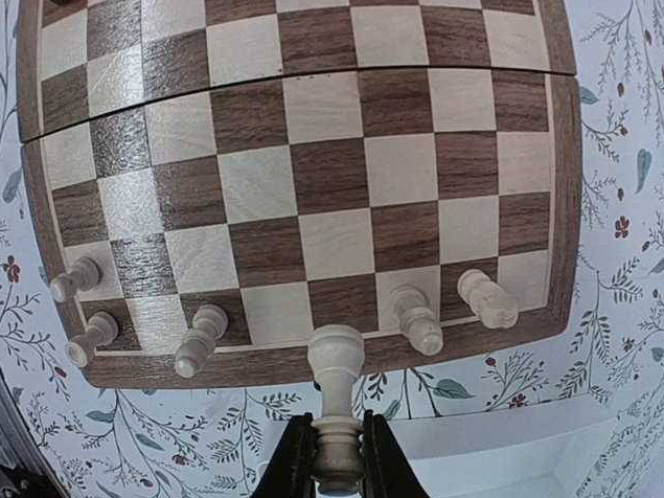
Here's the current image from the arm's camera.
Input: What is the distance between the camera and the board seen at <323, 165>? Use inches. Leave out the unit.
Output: 5.7
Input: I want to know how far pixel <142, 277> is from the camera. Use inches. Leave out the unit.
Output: 6.0
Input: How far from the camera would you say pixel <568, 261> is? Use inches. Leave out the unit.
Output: 6.4
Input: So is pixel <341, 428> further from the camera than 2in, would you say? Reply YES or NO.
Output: YES
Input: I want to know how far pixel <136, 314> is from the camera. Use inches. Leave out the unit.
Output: 6.2
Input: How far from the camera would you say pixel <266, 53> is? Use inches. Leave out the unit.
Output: 5.1
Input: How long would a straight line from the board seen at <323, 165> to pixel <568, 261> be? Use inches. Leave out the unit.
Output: 5.4
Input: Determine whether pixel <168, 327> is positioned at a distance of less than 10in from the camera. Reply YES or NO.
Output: YES
